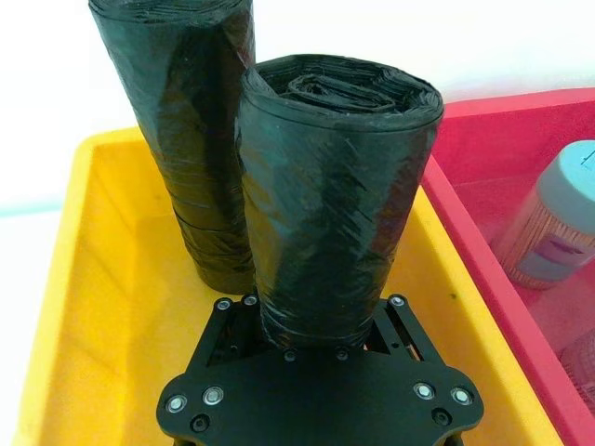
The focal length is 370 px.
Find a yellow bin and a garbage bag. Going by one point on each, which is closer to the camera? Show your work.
Yellow bin: pixel (128, 304), depth ≈ 21.9 cm
Garbage bag: pixel (337, 132), depth ≈ 7.2 cm
Depths: 7.2 < 21.9
Closer: garbage bag
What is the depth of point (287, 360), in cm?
11.5
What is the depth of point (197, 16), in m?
0.102
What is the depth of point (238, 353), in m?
0.131
